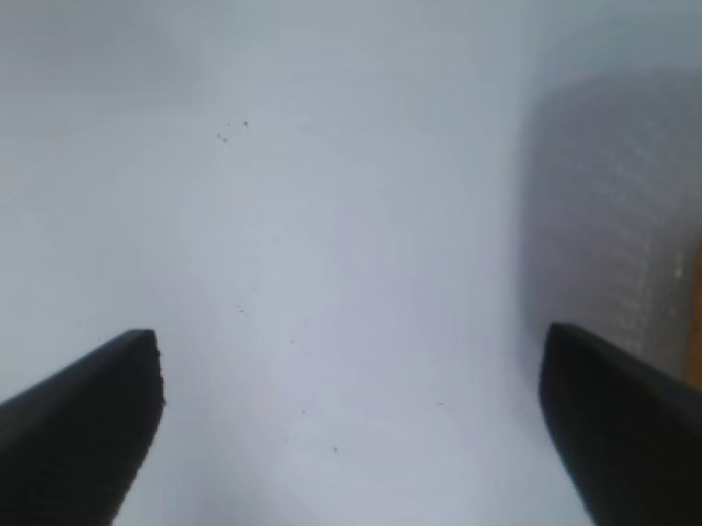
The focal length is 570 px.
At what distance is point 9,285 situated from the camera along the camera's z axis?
30.7cm

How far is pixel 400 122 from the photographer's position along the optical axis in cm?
27.9

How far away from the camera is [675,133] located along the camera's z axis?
27.4 centimetres

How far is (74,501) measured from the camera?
0.090 meters

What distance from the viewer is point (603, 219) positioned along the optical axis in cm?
28.6

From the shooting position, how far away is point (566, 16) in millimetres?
264

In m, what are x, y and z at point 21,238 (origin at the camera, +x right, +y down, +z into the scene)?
(-0.177, -0.005, 0.301)

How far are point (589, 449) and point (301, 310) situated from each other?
212 mm

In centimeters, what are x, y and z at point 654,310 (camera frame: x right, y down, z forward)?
(15.3, 3.2, 29.6)

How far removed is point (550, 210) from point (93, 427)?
242 millimetres

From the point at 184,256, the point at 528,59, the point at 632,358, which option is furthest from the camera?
the point at 184,256

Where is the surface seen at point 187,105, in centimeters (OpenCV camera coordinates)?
(-8.4, -7.1, 28.1)

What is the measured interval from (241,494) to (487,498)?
142mm

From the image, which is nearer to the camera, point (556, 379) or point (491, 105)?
point (556, 379)

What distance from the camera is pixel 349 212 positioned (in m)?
0.290

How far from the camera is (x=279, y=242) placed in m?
0.296

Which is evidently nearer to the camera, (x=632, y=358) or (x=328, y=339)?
(x=632, y=358)

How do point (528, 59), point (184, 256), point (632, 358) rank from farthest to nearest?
point (184, 256) → point (528, 59) → point (632, 358)

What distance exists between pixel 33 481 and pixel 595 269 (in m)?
0.272

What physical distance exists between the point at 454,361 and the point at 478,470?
6.8 cm

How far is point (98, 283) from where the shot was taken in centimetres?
30.5

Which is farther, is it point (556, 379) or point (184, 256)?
point (184, 256)

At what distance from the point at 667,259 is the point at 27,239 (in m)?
0.331
